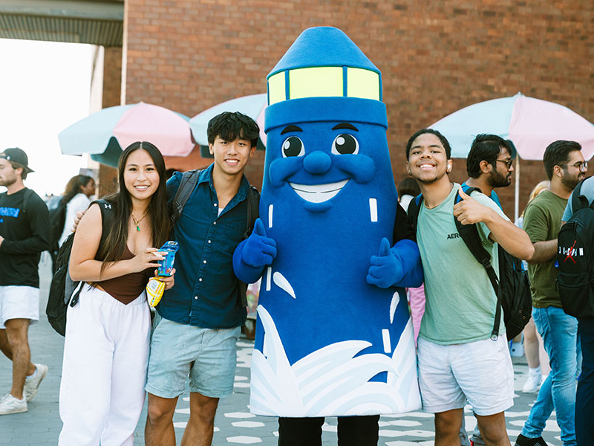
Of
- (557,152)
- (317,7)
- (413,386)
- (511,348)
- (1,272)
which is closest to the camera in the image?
(413,386)

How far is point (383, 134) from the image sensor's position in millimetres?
3431

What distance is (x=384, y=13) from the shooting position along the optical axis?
409 inches

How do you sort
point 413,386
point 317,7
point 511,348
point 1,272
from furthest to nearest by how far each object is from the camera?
point 317,7, point 511,348, point 1,272, point 413,386

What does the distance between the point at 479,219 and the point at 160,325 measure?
5.25 ft

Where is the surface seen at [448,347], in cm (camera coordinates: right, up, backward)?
(70, -57, -321)

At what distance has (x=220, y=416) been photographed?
5.27m

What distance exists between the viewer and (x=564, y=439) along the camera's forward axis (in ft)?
14.0

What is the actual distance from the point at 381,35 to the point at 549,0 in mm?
2690

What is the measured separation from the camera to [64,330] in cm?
356

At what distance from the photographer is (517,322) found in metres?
3.32

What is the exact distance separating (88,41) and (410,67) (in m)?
8.84

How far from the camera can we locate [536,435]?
437 centimetres

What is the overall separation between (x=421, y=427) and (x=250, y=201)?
8.12 feet

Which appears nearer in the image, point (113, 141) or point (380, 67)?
point (113, 141)

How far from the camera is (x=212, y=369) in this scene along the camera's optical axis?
3.42m

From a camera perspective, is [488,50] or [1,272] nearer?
[1,272]

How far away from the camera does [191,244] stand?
3.45 metres

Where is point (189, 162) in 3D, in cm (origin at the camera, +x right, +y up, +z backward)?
(-144, 81, -938)

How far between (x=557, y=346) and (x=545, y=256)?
0.59 metres

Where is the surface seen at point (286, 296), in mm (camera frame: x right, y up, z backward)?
(-50, -338, -3221)

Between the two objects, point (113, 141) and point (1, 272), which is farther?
point (113, 141)

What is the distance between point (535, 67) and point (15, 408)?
8.78 metres
